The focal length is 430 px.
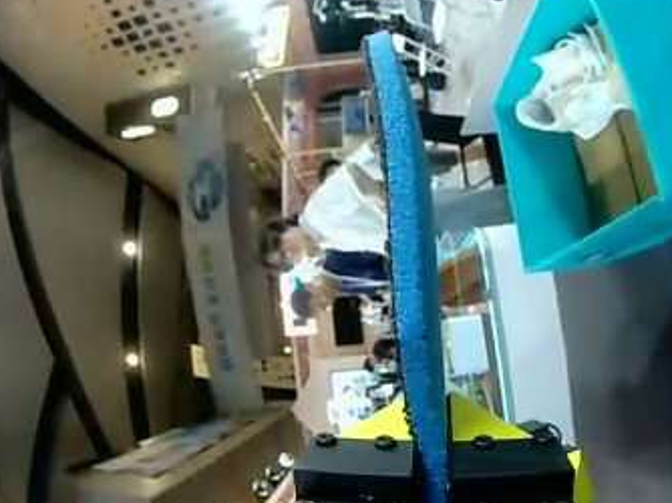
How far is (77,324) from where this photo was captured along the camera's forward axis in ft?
15.868

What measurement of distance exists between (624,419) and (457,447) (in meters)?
0.658

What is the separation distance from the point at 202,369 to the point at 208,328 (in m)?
0.757

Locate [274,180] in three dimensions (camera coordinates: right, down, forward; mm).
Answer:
(-1086, -1212, 7230)

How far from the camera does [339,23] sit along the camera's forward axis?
216.68 inches

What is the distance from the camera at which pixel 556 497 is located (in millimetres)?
65

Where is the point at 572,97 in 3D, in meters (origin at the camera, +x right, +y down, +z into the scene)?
(0.284, -0.194, 0.438)

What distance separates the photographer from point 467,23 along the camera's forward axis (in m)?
3.378

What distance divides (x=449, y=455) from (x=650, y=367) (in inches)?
22.09

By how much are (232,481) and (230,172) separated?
4659mm

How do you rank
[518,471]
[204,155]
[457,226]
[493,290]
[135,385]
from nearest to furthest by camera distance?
[518,471] → [493,290] → [457,226] → [135,385] → [204,155]

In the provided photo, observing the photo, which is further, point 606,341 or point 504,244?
point 504,244

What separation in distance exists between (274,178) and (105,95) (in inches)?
130.53

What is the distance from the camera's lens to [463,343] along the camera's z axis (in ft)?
4.370

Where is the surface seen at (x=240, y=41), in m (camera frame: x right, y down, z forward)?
(-1.542, -3.008, 5.586)

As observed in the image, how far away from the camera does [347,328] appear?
6.584m

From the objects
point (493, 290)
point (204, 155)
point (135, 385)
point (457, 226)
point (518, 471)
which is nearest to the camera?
point (518, 471)

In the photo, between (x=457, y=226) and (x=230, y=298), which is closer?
(x=457, y=226)

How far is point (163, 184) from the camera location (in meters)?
6.817

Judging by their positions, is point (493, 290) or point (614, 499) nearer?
point (614, 499)

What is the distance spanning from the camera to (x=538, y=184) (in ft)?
2.023

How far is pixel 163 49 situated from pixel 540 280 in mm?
6101

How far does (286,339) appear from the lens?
7.280 m
